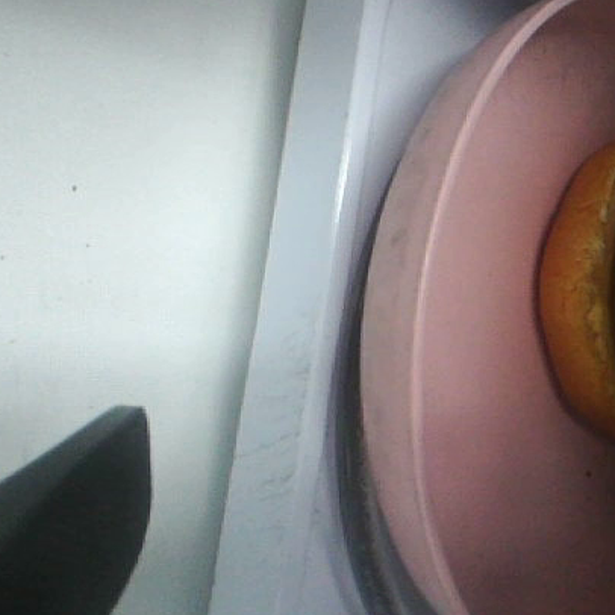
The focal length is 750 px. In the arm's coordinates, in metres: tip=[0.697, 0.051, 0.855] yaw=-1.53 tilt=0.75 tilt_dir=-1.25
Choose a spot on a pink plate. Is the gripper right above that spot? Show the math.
Pink plate: pixel (503, 497)
Spot straight below the gripper: (113, 331)
Gap right in the picture ≈ 0.093 m
Gap up in the picture ≈ -0.056 m
Picture right, in the arm's axes = (cos(yaw), sin(yaw)) = (cos(-1.53), sin(-1.53)) = (0.041, -0.999)
Picture up, in the arm's axes = (-sin(yaw), cos(yaw)) = (0.999, 0.041)
Move = gap right × picture right + gap up × picture up = 0.093 × (0.041, -0.999) + (-0.056) × (0.999, 0.041) = (-0.052, -0.095) m
New position = tip + move = (0.697, 0.051) + (-0.052, -0.095) = (0.645, -0.044) m
Distance to move = √((-0.052)² + (-0.095)²) = 0.108 m
Lined up (within 0.02 m)? 0.108 ≥ 0.02, so no
